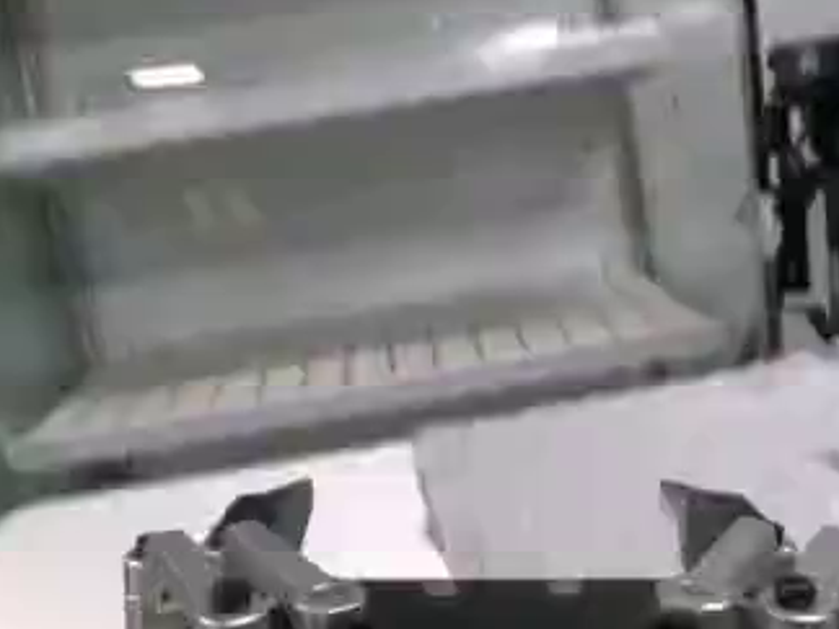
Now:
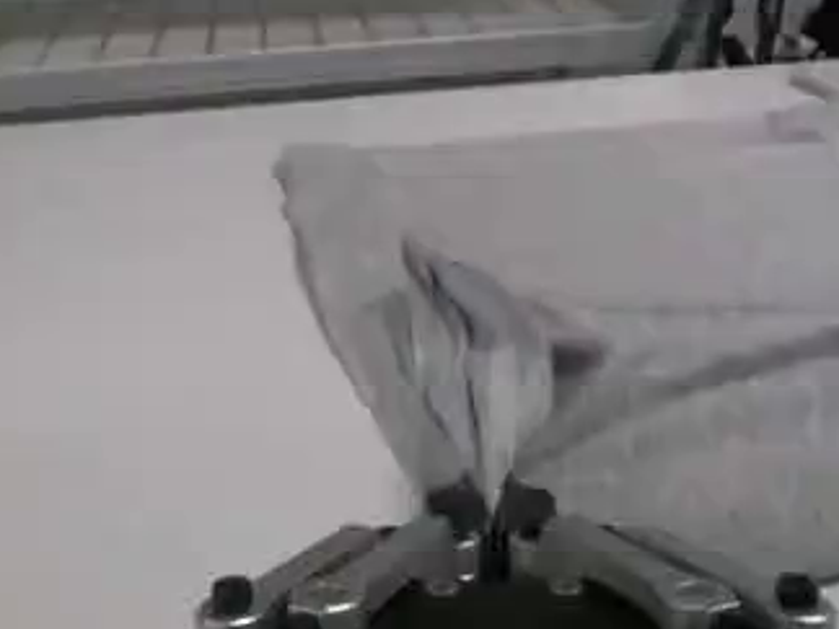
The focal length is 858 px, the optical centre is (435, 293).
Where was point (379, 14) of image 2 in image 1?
[489, 333]
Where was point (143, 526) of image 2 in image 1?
out of view
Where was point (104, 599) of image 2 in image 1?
out of view
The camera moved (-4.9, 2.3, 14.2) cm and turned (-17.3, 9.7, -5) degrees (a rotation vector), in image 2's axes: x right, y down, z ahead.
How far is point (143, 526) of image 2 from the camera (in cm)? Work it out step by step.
In image 1: out of view, so can't triangulate
Estimated depth ≈ 23.4 cm
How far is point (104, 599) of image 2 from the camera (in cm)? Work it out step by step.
In image 1: out of view, so can't triangulate
Estimated depth ≈ 21.3 cm
